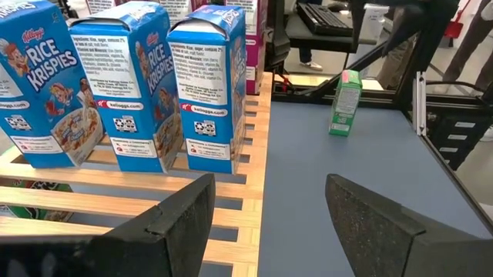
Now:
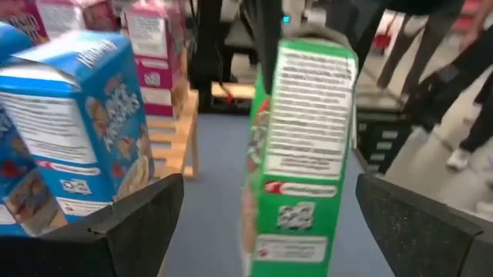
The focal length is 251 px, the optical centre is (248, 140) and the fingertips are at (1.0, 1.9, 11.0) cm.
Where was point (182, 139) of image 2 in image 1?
[265, 110]
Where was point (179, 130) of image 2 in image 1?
[260, 103]
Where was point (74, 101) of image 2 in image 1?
[224, 48]
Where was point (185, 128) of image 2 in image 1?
[266, 101]
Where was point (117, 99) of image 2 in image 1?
[237, 58]
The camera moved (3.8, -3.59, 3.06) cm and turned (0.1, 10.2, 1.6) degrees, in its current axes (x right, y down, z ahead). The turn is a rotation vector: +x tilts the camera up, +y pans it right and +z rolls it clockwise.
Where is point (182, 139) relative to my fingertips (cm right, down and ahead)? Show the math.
Match in image 1: (265, 110)
Lens distortion: small
With the camera's turn undone = (265, 110) rotated by (-0.1, -10.2, -1.6) degrees = (219, 110)
Shift in x = 219 - 182 = 37 px
Pixels from centre = 219 - 248 = -29 px
Depth = (focal length * move right - pixels from centre * move ahead) / shift = (251 * 3.8 - (-29) * 3.06) / 37 = (953.8 - (-88.74)) / 37 = 1042.54 / 37 = 28.2 cm
Right of the camera = (x - centre x) * depth / focal length = (182 - 248) * 28.2 / 251 = -7.4 cm
Down from the camera = (y - centre y) * depth / focal length = (139 - 140) * 28.2 / 251 = -0.1 cm
Offset = (right, down, depth) - fingertips = (-7.4, -0.1, 28.2) - (1.0, 1.9, 11.0) = (-8.4, -2.0, 17.2) cm
Would closing now pinch that exact spot? no
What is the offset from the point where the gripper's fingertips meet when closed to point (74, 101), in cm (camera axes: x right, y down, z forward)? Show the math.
Match in image 1: (224, 48)
Lens distortion: small
With the camera's turn undone = (224, 48) rotated by (-0.1, -10.2, -1.6) degrees = (175, 47)
Shift in x = 175 - 74 = 101 px
Pixels from centre = 175 - 248 = -73 px
Depth = (focal length * move right - pixels from centre * move ahead) / shift = (251 * 3.8 - (-73) * 3.06) / 101 = (953.8 - (-223.38)) / 101 = 1177.18 / 101 = 11.7 cm
Right of the camera ≈ -8.3 cm
Down from the camera ≈ -1.9 cm
Offset = (right, down, depth) - fingertips = (-8.3, -1.9, 11.7) - (1.0, 1.9, 11.0) = (-9.3, -3.8, 0.7) cm
Would closing now pinch that exact spot? no
